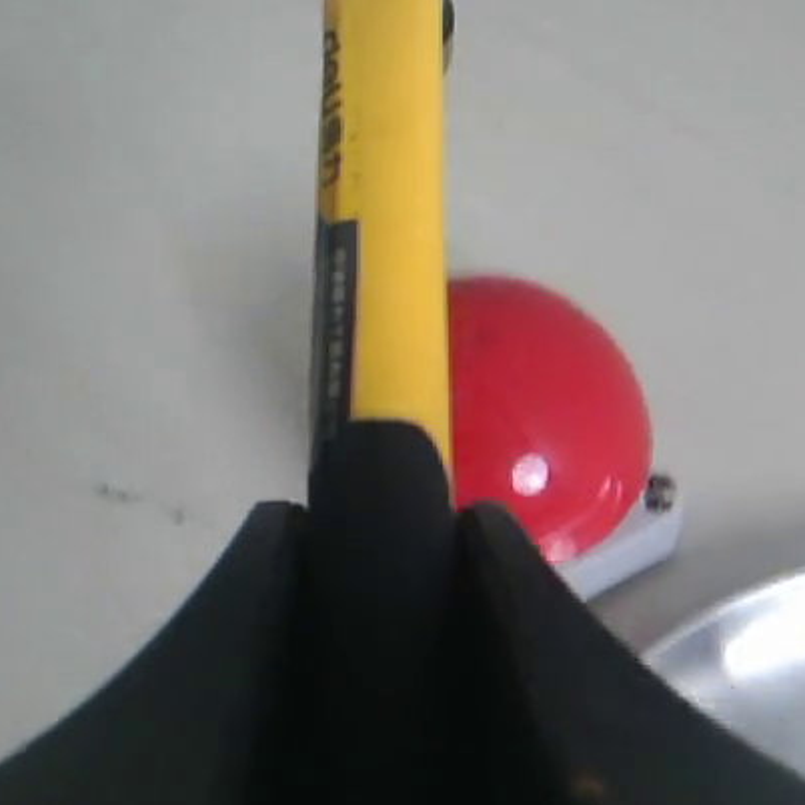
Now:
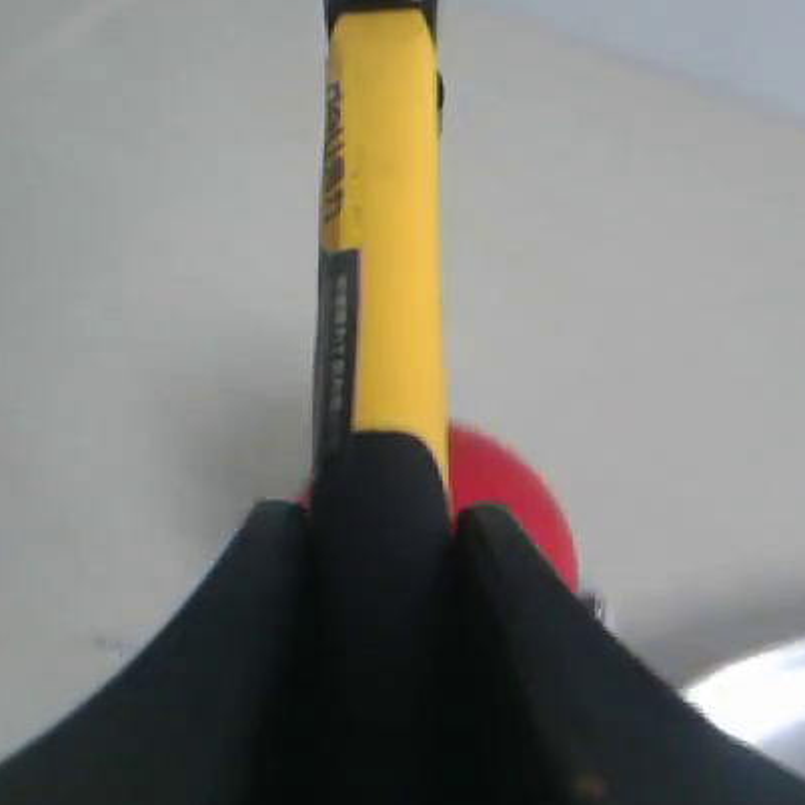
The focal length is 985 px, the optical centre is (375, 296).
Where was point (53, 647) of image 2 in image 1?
[59, 504]
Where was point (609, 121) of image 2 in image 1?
[697, 14]
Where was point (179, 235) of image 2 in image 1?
[220, 97]
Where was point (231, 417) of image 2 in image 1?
[262, 289]
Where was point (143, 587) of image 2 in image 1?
[157, 453]
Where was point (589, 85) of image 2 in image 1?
out of view
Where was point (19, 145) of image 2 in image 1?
out of view
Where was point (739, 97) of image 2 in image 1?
out of view
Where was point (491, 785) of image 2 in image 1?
on the gripper
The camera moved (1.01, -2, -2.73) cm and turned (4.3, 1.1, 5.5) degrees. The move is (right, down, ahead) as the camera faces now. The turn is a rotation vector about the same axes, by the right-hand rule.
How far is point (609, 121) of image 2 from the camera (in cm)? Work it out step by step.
Same point in image 1: (697, 14)
Lens distortion: small
Without the rotation = (697, 14) rotated by (-4.3, -1.1, -5.5) degrees = (646, 66)
Disparity in y = 66 − 121 = -55 px
Pixels from centre = 66 − 296 = -230 px
Depth = (focal length × move down − pixels from centre × move ahead) ÷ disparity = (985 × (-2) − (-230) × (-2.73)) ÷ (-55) = (-1970 − 627.9) ÷ (-55) = -2597.9 ÷ (-55) = 47.2 cm
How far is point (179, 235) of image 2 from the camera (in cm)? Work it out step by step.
Same point in image 1: (220, 97)
Lens distortion: small
Without the rotation = (220, 97) rotated by (-4.3, -1.1, -5.5) degrees = (188, 189)
Disparity in y = 189 − 235 = -46 px
Pixels from centre = 189 − 296 = -107 px
Depth = (focal length × move down − pixels from centre × move ahead) ÷ disparity = (985 × (-2) − (-107) × (-2.73)) ÷ (-46) = (-1970 − 292.11) ÷ (-46) = -2262.11 ÷ (-46) = 49.2 cm
